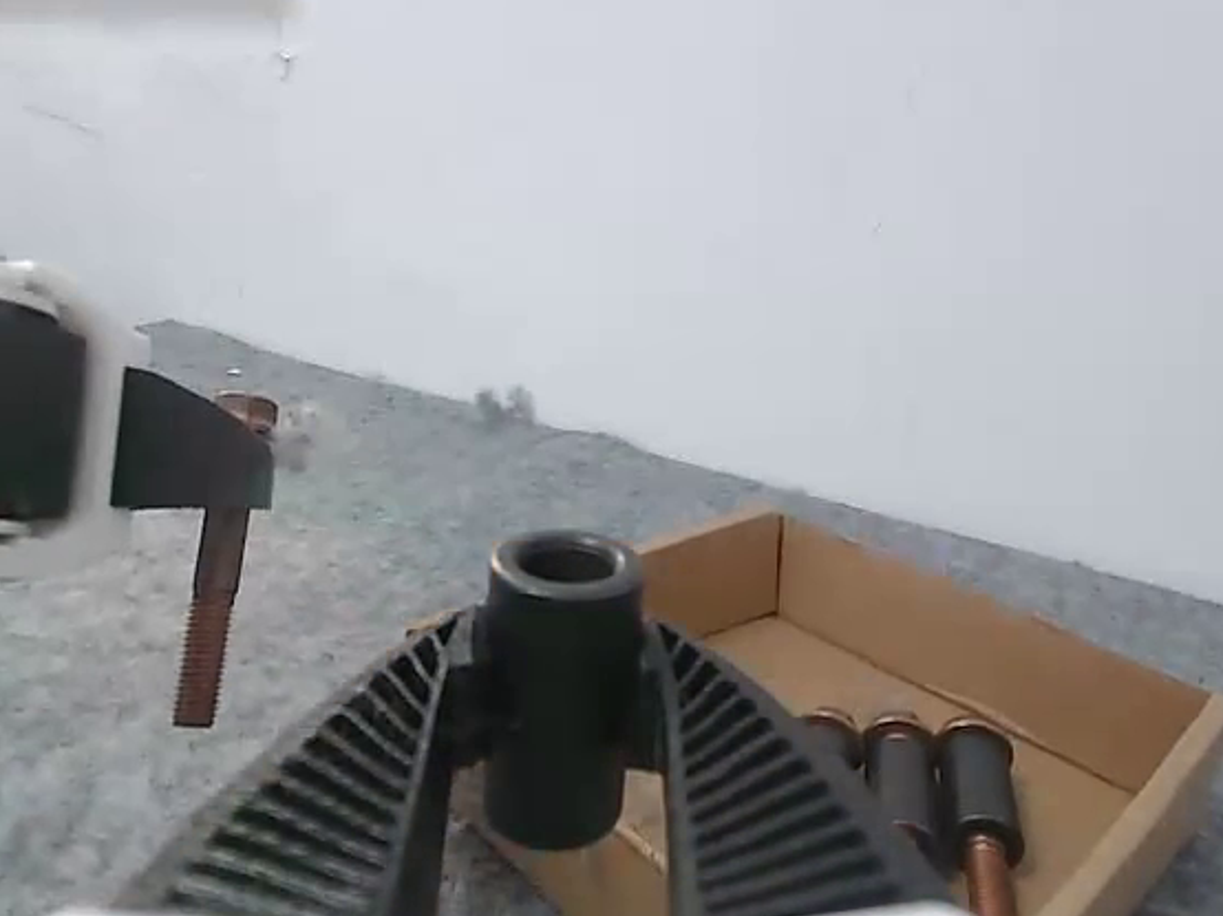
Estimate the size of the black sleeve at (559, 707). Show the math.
Physical size: about 3.8 cm
Endpoints: (559, 530), (559, 848)
Size in the image = 848 - 530 = 318 px
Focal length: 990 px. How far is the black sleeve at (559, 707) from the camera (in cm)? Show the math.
Depth = focal length * physical size / size in the image = 990 * 3.8 / 318 = 11.8 cm
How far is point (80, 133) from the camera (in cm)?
69.4
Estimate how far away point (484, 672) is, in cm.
11.4
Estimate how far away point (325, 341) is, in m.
0.618
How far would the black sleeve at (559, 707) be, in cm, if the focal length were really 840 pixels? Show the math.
Depth = focal length * physical size / size in the image = 840 * 3.8 / 318 = 10.0 cm
